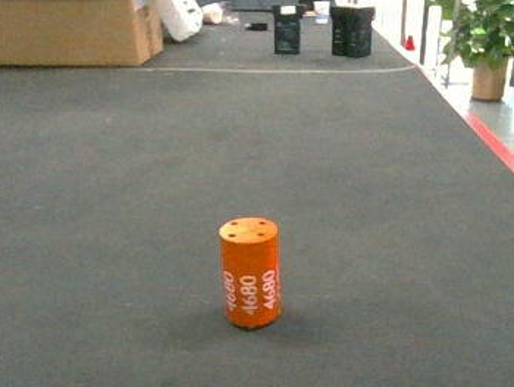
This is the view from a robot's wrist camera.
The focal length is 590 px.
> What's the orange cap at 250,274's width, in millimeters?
about 43 millimeters
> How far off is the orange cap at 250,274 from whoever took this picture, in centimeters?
about 44.2 centimeters
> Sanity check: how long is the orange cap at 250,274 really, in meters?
about 0.087 meters
